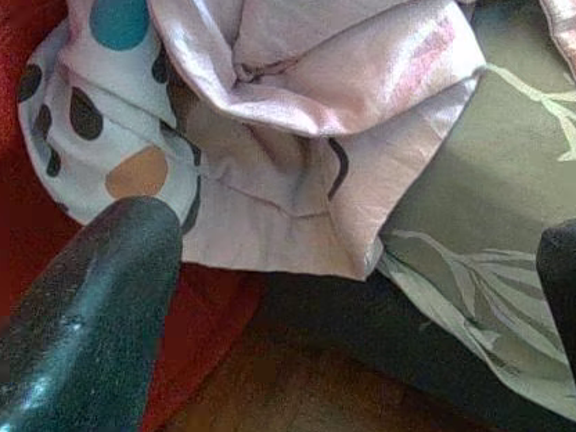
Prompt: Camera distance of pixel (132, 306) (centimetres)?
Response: The range from the camera to pixel (132, 306) is 7.8 cm.

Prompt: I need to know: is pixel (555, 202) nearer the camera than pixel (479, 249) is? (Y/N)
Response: Y

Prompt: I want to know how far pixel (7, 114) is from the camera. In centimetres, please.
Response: The camera depth at pixel (7, 114) is 24.2 cm.

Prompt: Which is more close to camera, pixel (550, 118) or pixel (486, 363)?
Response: Of pixel (550, 118) and pixel (486, 363), the camera is closer to pixel (550, 118).

